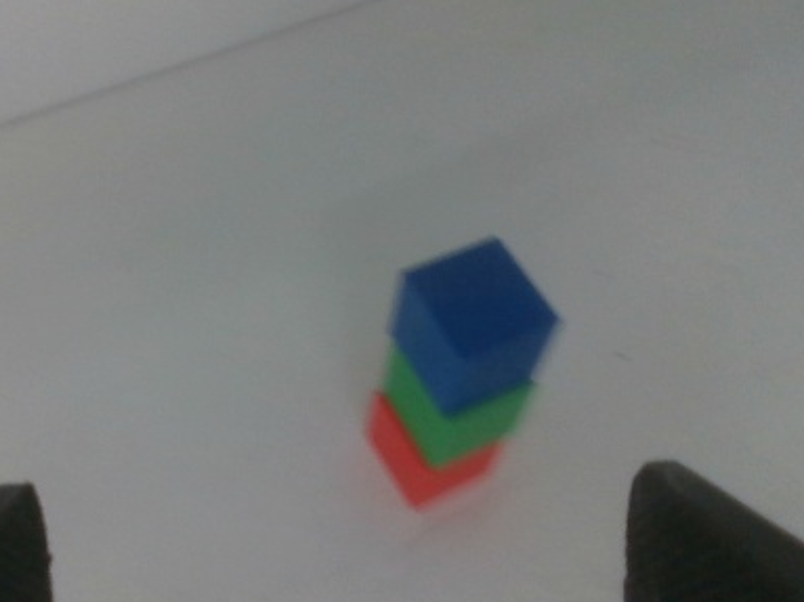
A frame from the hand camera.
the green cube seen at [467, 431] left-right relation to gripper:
right
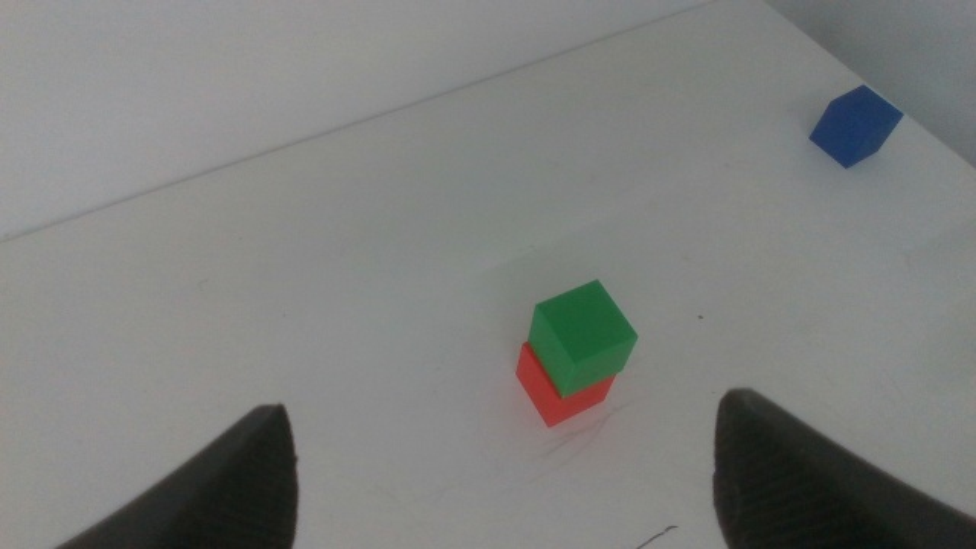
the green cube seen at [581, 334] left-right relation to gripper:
right
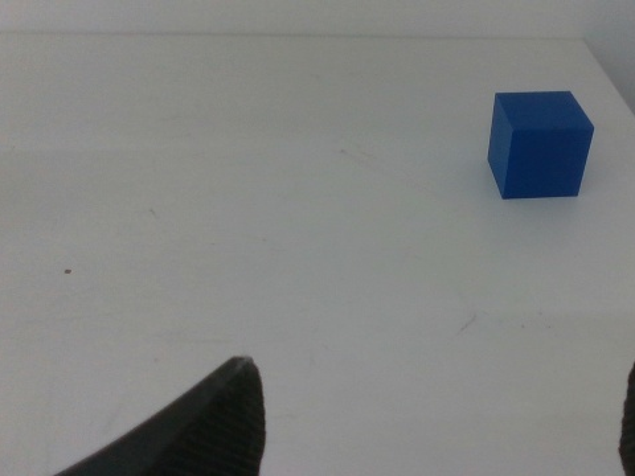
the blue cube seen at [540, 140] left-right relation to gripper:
right
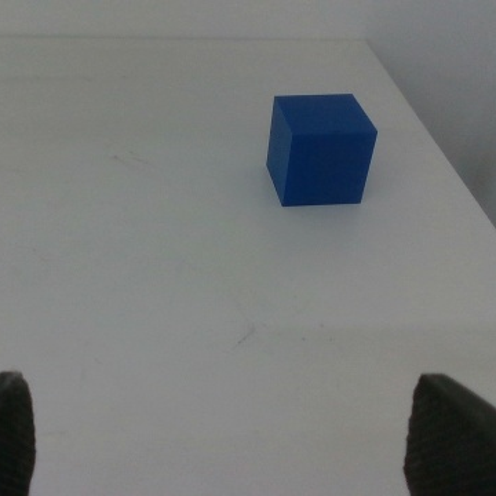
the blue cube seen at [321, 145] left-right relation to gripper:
right
